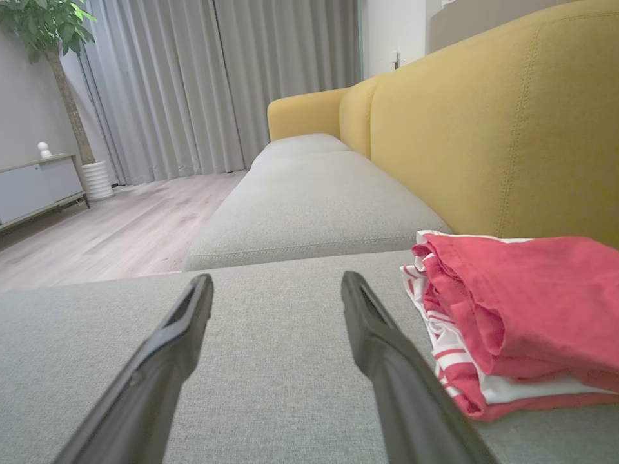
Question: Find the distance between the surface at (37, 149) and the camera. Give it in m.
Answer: about 2.49 m

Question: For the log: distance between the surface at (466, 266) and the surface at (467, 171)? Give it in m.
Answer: about 0.45 m

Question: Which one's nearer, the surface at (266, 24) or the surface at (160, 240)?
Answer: the surface at (160, 240)

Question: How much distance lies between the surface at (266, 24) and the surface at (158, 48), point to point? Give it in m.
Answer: about 1.13 m

